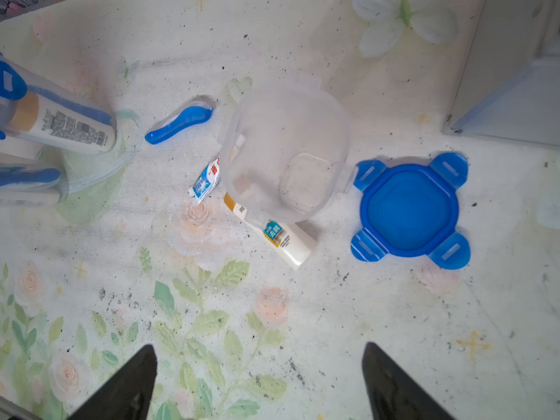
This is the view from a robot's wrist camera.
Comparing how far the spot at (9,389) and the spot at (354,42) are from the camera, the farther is the spot at (9,389).
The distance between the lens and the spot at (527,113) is 0.186 m.
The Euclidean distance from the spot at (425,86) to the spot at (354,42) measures 0.087 m.
